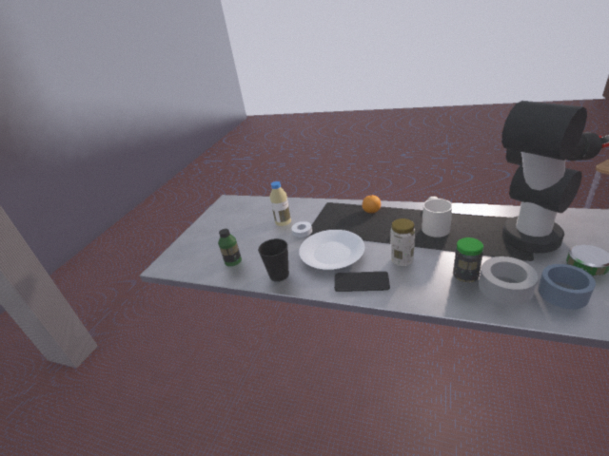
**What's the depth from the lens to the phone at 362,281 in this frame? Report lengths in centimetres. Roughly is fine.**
Estimated at 92 centimeters.

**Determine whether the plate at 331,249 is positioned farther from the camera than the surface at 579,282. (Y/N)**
Y

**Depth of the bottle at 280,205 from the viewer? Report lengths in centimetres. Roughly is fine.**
Roughly 117 centimeters from the viewpoint.

